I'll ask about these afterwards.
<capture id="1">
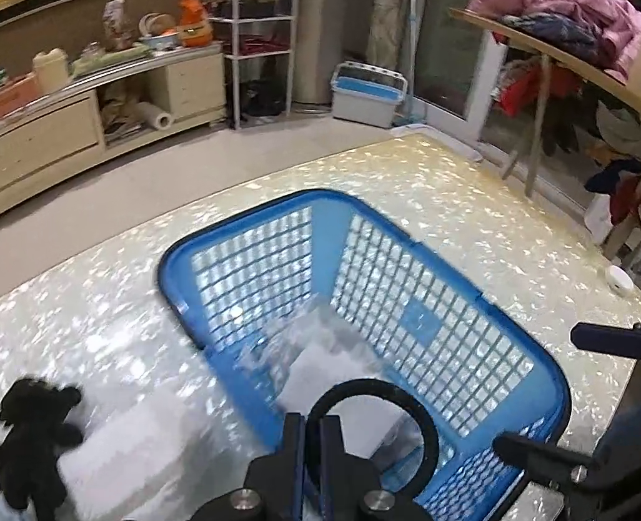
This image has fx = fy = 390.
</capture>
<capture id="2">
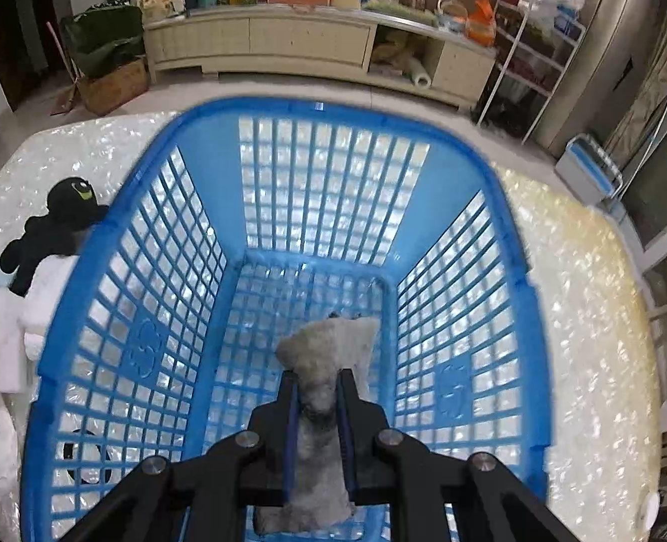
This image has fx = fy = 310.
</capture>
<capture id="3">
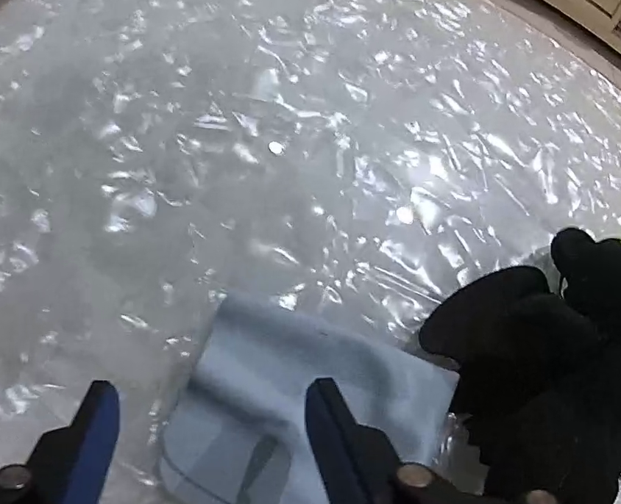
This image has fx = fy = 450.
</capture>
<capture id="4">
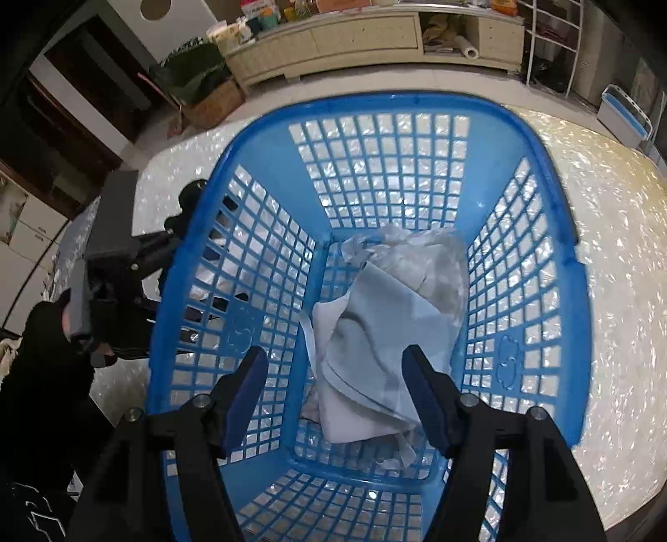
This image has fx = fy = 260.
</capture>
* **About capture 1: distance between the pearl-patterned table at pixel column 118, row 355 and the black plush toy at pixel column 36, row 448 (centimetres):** 13.3
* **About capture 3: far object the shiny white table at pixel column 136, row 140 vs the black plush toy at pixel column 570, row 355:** shiny white table
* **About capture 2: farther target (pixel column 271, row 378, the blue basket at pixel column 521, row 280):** pixel column 271, row 378
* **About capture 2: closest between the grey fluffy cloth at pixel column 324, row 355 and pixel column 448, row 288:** grey fluffy cloth at pixel column 324, row 355
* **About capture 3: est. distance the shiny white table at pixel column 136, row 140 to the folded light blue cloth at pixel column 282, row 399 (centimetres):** 11.7
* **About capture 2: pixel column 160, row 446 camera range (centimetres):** 13.6
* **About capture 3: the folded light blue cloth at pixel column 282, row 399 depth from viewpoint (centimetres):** 13.1
